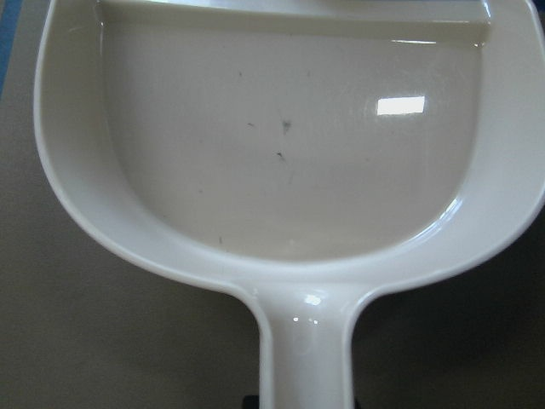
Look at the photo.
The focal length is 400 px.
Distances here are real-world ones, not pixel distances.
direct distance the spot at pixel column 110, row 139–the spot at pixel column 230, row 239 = 79 mm
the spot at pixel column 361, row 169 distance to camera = 199 mm
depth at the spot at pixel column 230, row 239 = 193 mm
